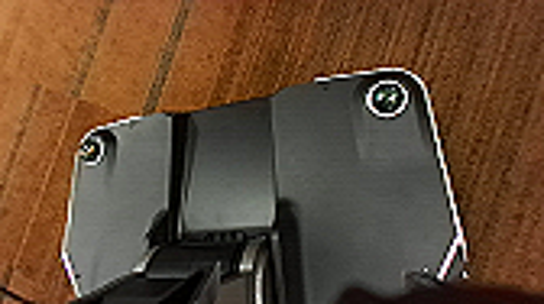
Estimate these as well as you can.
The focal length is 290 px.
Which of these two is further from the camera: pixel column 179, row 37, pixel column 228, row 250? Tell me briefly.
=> Pixel column 179, row 37 is further.
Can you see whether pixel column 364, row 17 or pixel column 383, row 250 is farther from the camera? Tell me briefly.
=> I think pixel column 364, row 17.
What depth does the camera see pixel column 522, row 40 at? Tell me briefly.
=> It's about 24.2 inches away.
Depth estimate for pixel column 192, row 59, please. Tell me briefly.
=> Close to 32.3 inches.
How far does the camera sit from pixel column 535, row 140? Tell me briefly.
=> The depth is 22.1 inches.
